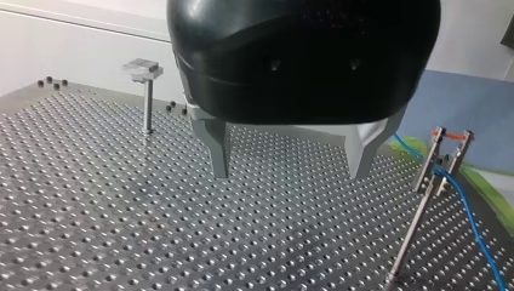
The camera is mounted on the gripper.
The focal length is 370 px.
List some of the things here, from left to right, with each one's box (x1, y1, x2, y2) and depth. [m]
- metal rod stand: [143, 80, 153, 135], 0.564 m
- metal rod stand: [384, 127, 473, 291], 0.327 m

